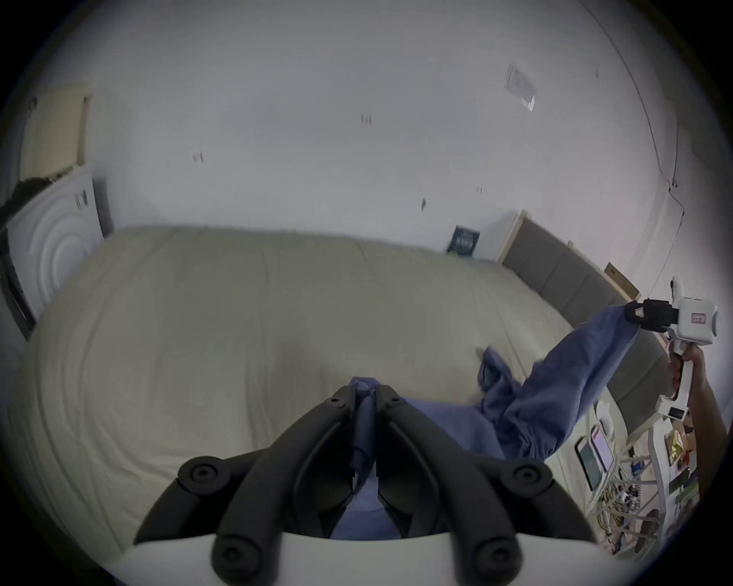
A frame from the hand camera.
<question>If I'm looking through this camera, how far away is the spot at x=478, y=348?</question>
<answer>about 50.4 centimetres</answer>
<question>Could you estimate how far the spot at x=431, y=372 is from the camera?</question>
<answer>about 42.2 centimetres</answer>
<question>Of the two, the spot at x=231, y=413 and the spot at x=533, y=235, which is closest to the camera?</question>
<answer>the spot at x=231, y=413</answer>
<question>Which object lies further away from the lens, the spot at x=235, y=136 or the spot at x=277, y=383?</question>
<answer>the spot at x=235, y=136</answer>
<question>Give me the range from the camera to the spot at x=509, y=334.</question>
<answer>about 56.8 centimetres</answer>
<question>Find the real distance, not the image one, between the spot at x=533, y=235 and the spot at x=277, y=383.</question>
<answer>about 123.1 centimetres</answer>
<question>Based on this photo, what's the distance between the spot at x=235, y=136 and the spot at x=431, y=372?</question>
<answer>about 98.2 centimetres</answer>
